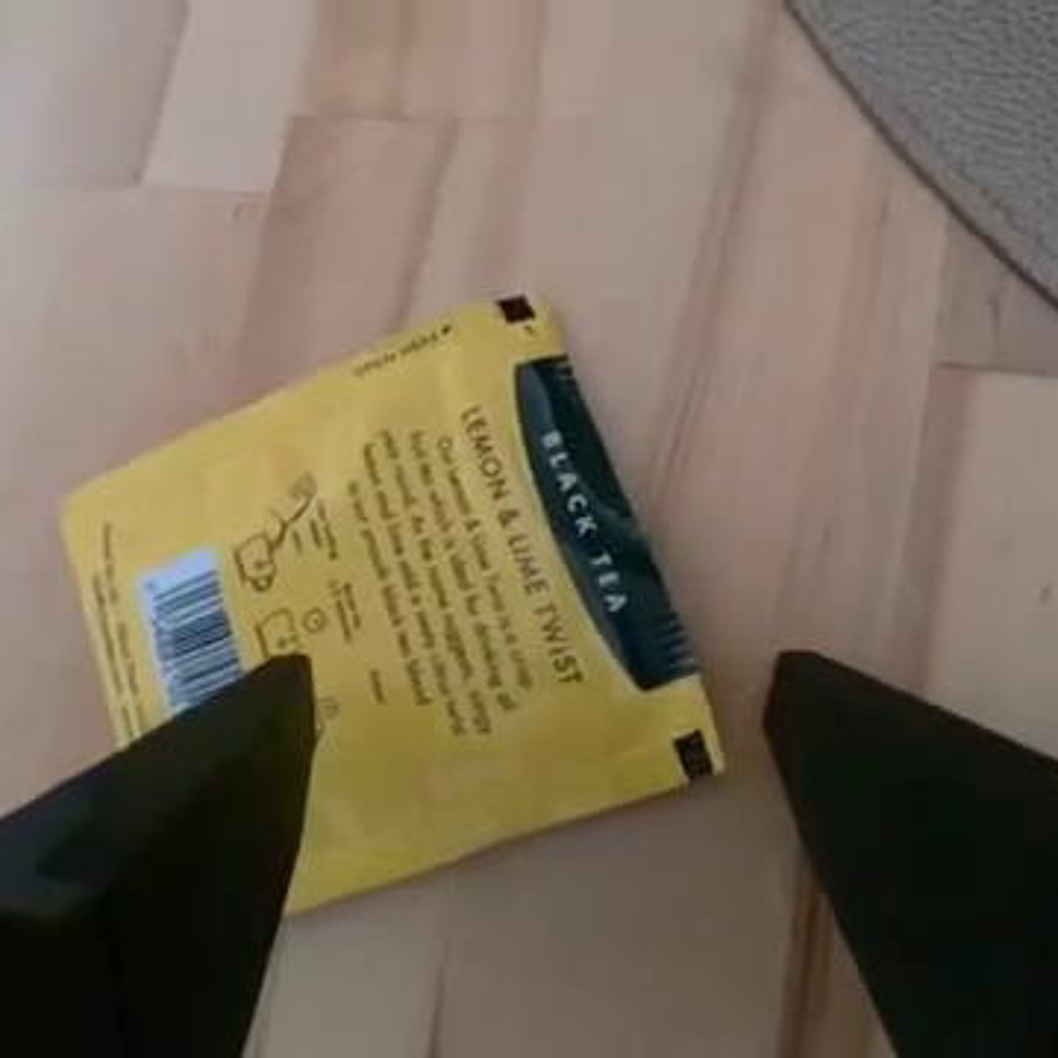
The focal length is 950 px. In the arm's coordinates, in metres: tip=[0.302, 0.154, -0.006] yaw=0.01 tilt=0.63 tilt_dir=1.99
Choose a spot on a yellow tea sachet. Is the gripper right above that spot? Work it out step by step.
Yellow tea sachet: at (386, 598)
Spot straight below the gripper: (556, 703)
Offset right in the image ≈ -0.020 m
Offset up in the image ≈ 0.013 m
Image right, in the arm's axes = (cos(yaw), sin(yaw)) = (cos(0.01), sin(0.01)) = (1.000, 0.010)
Image up, in the arm's axes = (-sin(yaw), cos(yaw)) = (-0.010, 1.000)
Move = offset right * image right + offset up * image up = -0.020 * (1.000, 0.010) + 0.013 * (-0.010, 1.000) = (-0.020, 0.013) m
Goal = tip + move = (0.302, 0.154) + (-0.020, 0.013) = (0.282, 0.167) m
Length of the move = sqrt((-0.020)^2 + 0.013^2) = 0.024 m
Lined up (within 0.02 m)? 0.024 >= 0.02, so no
